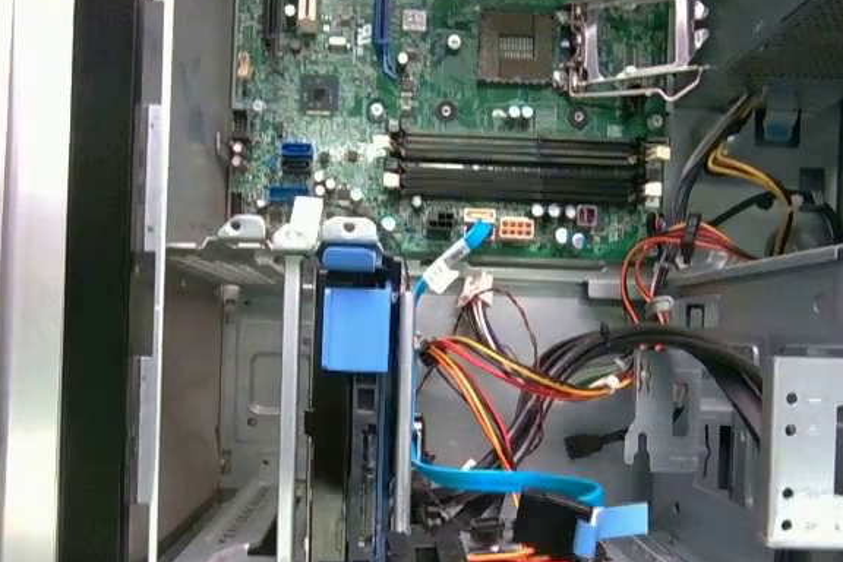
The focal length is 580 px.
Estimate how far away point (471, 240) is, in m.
0.276
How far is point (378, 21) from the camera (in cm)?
31.3
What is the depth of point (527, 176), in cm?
32.0
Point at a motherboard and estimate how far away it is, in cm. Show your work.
Location: (411, 103)
Edge pixels: (231, 121), (665, 121)
Size in pixels = 665 - 231 = 434 px
Actual size ≈ 24.2 cm
Depth = focal length × actual size / size in pixels = 580 × 24.2 / 434 = 32.3 cm
